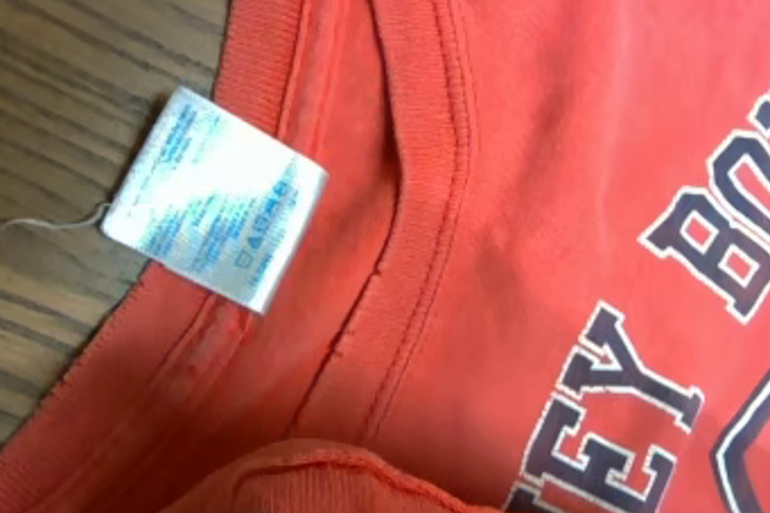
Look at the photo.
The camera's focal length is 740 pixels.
(1) Grasp planning: width of the small white tag located at [217, 197]? (Unit: cm)
Solution: 3.5
